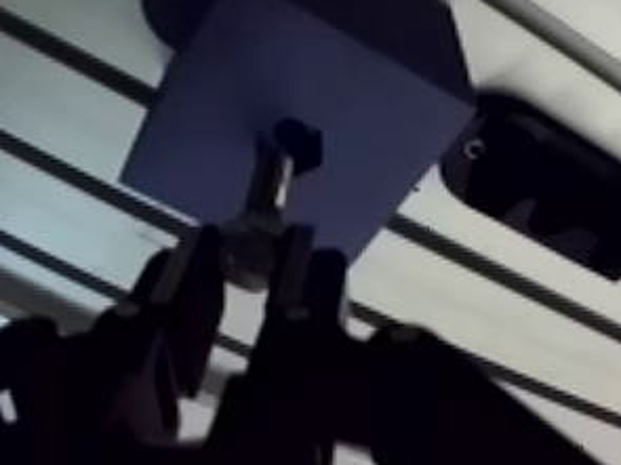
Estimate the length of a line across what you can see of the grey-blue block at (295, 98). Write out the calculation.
True span ≈ 7.3 cm
Endpoints: (192, 40), (423, 170)
Span in pixels = √((423 − 192)² + (170 − 40)²) = 265 px
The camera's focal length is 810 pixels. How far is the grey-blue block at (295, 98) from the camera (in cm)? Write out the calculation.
Distance = focal length × true span / span in pixels = 810 × 7.3 / 265 = 22.3 cm
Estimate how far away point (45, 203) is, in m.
0.314
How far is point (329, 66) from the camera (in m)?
0.208
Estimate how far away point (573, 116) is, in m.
0.301
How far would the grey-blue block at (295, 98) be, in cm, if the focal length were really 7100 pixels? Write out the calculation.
Distance = focal length × true span / span in pixels = 7100 × 7.3 / 265 = 195.6 cm
